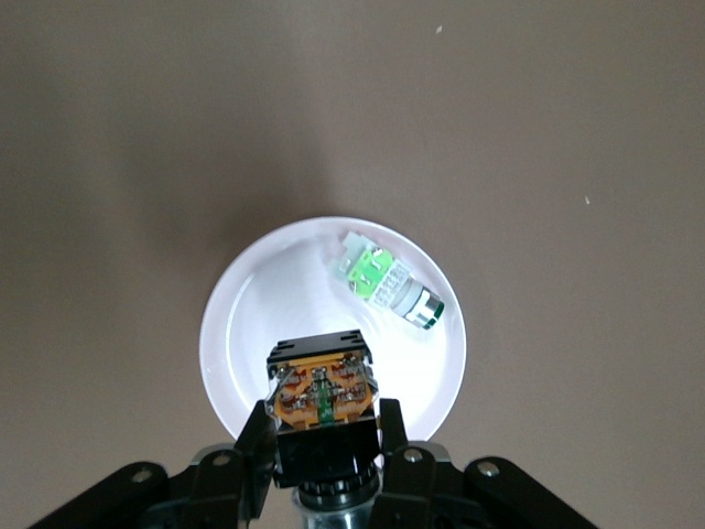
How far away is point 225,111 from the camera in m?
0.30

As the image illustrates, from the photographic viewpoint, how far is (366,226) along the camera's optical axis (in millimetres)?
295

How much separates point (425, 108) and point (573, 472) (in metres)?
0.30

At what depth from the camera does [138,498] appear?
10.0 cm

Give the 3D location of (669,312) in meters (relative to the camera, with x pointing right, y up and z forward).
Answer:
(0.246, -0.036, 0.330)

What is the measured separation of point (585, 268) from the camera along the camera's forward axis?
32.4cm

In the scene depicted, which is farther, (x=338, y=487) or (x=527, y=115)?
(x=527, y=115)

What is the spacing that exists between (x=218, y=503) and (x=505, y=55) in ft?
1.09

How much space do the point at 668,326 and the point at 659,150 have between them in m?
0.14

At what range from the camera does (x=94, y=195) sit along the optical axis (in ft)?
0.97

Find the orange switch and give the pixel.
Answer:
[322, 395]

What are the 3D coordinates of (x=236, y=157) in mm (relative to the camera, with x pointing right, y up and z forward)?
(-84, 78, 302)

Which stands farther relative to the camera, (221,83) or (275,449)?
(221,83)

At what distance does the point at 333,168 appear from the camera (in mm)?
308

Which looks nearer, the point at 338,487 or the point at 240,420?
the point at 338,487

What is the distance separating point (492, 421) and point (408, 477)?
24.7 cm

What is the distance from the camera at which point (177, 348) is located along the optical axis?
1.004 ft

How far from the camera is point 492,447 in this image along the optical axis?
0.33m
